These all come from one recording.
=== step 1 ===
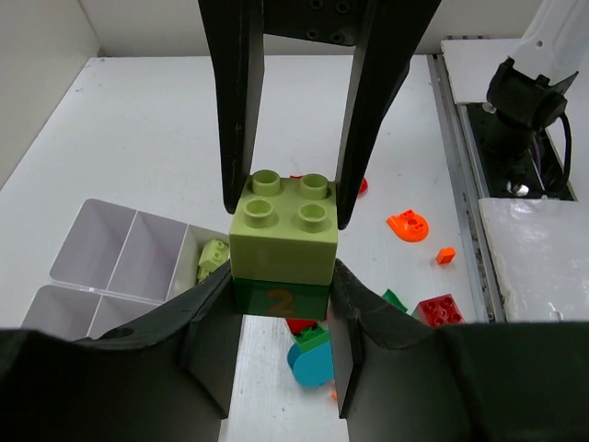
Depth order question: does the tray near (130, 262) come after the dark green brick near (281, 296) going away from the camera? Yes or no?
Yes
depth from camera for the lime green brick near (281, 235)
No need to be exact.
Approximately 0.10 metres.
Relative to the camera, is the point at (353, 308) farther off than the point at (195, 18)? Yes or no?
No
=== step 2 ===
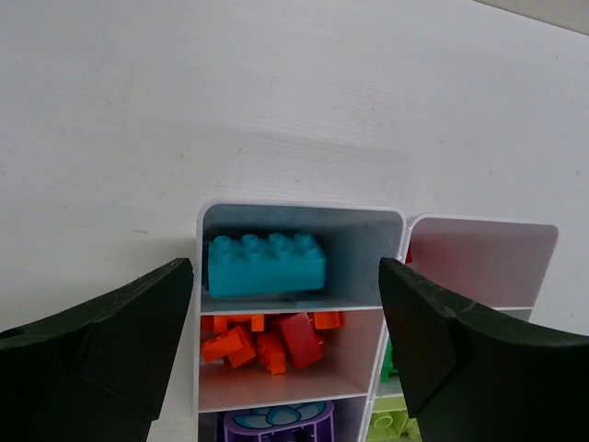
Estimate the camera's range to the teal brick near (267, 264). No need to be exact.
Somewhere near 0.20 metres.
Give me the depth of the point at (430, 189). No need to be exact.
0.33 metres.
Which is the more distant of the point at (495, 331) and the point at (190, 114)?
It would be the point at (190, 114).
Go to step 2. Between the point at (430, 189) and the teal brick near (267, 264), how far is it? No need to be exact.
Estimated: 0.20 metres.
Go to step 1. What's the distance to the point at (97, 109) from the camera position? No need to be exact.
Close to 0.66 metres.
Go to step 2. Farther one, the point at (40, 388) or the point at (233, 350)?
Probably the point at (233, 350).
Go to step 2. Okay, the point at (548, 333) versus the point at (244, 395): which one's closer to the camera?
Going with the point at (548, 333).
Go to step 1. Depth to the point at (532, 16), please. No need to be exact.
I'd estimate 0.67 metres.
